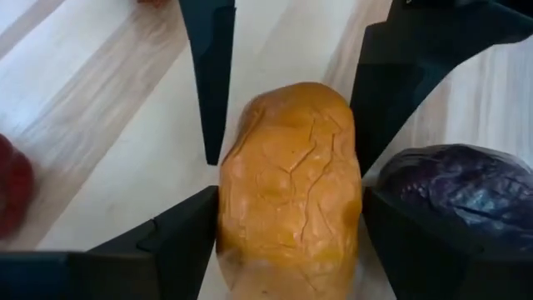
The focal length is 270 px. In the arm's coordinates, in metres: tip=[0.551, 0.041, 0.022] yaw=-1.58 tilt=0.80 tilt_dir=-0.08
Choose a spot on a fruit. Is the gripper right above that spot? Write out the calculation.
Fruit: at (287, 183)
Spot straight below the gripper: (293, 197)
Offset right in the image ≈ -0.006 m
Offset up in the image ≈ -0.003 m
Image right, in the arm's axes = (cos(yaw), sin(yaw)) = (cos(-1.58), sin(-1.58)) = (-0.009, -1.000)
Image up, in the arm's axes = (-sin(yaw), cos(yaw)) = (1.000, -0.009)
Move = offset right × image right + offset up × image up = -0.006 × (-0.009, -1.000) + (-0.003) × (1.000, -0.009) = (-0.003, 0.006) m
New position = tip + move = (0.551, 0.041) + (-0.003, 0.006) = (0.548, 0.047) m
Distance to move = √((-0.003)² + 0.006²) = 0.007 m
Lined up (within 0.02 m)? 0.007 < 0.02, so yes
